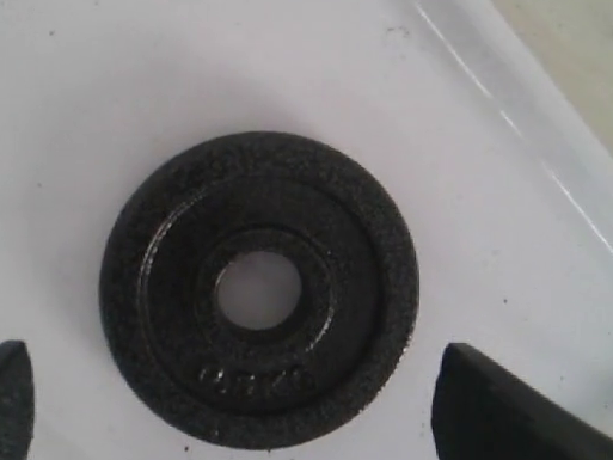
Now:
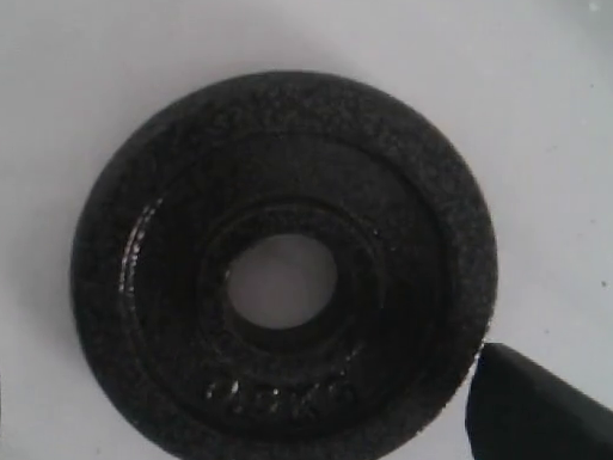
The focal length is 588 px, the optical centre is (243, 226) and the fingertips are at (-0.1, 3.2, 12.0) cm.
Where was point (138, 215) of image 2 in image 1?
[153, 234]
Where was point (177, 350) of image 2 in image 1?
[178, 341]
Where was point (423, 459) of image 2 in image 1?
[366, 432]
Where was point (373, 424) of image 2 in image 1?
[326, 403]
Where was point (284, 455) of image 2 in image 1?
[258, 427]
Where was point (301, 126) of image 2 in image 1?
[275, 171]
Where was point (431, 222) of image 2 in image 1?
[369, 245]
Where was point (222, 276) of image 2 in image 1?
[215, 282]
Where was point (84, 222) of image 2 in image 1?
[113, 239]
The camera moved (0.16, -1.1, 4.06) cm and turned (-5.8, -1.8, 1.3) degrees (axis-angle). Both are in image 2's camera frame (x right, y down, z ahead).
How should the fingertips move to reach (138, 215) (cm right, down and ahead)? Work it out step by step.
Same point in image 1: (153, 234)
Lens distortion: small
Corrected for the turn = (153, 234) rotated by (5.8, 1.8, -1.3) degrees = (171, 176)
Disparity in y = 176 - 215 = -39 px
Pixels from centre = 176 - 226 = -50 px
Depth = (focal length * move down - pixels from centre * move ahead) / disparity = (588 * (-1.1) - (-50) * 4.06) / (-39) = (-646.8 - (-203)) / (-39) = -443.8 / (-39) = 11.4 cm
Right of the camera = (x - centre x) * depth / focal length = (138 - 243) * 11.4 / 588 = -2.0 cm
Down from the camera = (y - centre y) * depth / focal length = (215 - 226) * 11.4 / 588 = -0.2 cm
Offset = (right, down, depth) - fingertips = (-2.0, -0.2, 11.4) - (-0.1, 3.2, 12.0) = (-1.9, -3.4, -0.6) cm
Would closing now pinch that exact spot? no
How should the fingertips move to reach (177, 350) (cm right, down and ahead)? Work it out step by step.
Same point in image 1: (178, 341)
Lens distortion: small
Corrected for the turn = (178, 341) rotated by (5.8, 1.8, -1.3) degrees = (199, 281)
Disparity in y = 281 - 350 = -69 px
Pixels from centre = 281 - 226 = 55 px
Depth = (focal length * move down - pixels from centre * move ahead) / disparity = (588 * (-1.1) - 55 * 4.06) / (-69) = (-646.8 - 223.3) / (-69) = -870.1 / (-69) = 12.6 cm
Right of the camera = (x - centre x) * depth / focal length = (177 - 243) * 12.6 / 588 = -1.4 cm
Down from the camera = (y - centre y) * depth / focal length = (350 - 226) * 12.6 / 588 = 2.7 cm
Offset = (right, down, depth) - fingertips = (-1.4, 2.7, 12.6) - (-0.1, 3.2, 12.0) = (-1.3, -0.5, 0.6) cm
Would closing now pinch that exact spot? maybe
